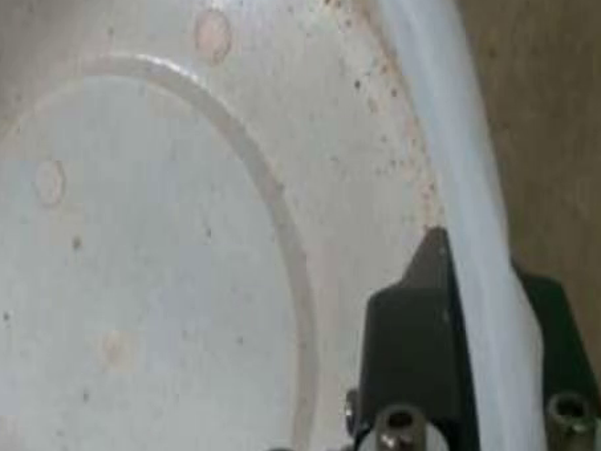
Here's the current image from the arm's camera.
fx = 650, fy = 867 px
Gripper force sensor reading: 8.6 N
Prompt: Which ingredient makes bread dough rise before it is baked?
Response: Yeast

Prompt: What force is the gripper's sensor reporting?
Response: 8.6 N

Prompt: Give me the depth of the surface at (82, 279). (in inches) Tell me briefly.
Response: Roughly 7.7 inches from the viewpoint.

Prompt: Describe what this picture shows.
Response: A dark gripper has its fingers on either side of the rim of a worn, speckled white dish, with a brown surface beyond it.

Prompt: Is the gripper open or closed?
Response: Partly open, rim between its fingers

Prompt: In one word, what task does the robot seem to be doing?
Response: Grasping

